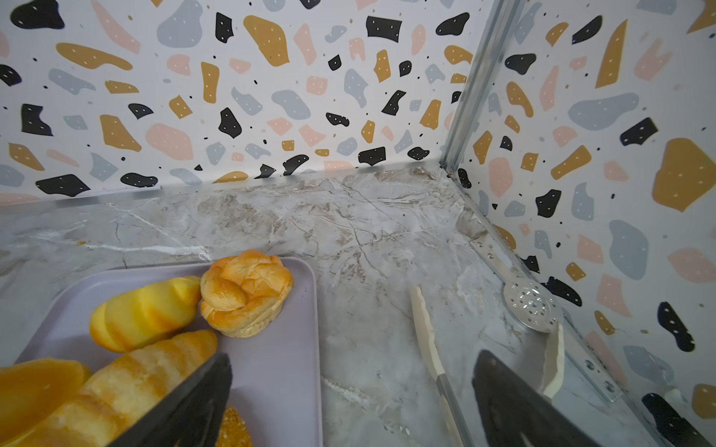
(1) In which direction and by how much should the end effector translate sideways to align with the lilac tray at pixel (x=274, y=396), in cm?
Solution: Left: 6.9 centimetres.
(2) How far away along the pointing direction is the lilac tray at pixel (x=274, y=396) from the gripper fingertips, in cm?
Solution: About 7.5 centimetres.
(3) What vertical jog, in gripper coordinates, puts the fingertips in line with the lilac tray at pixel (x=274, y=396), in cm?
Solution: Down: 14.8 centimetres.
